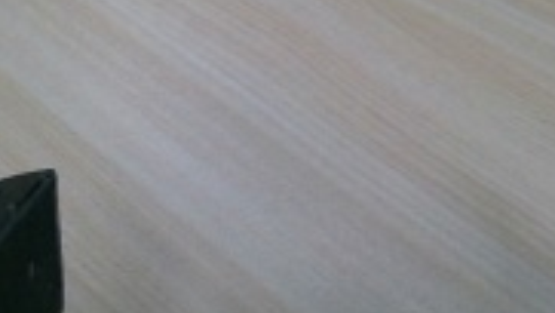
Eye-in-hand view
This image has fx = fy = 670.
point (436, 305) or point (191, 29) in front = Point (436, 305)
depth at point (446, 53) = 165 mm
lens-to-point (510, 16) distance = 172 mm
true distance point (436, 305) to point (510, 16) = 82 mm
point (357, 93) depth from viewpoint = 158 mm
point (191, 29) distance from point (519, 35) = 82 mm
distance point (357, 93) to point (22, 23) = 85 mm
depth reading for point (519, 35) = 169 mm
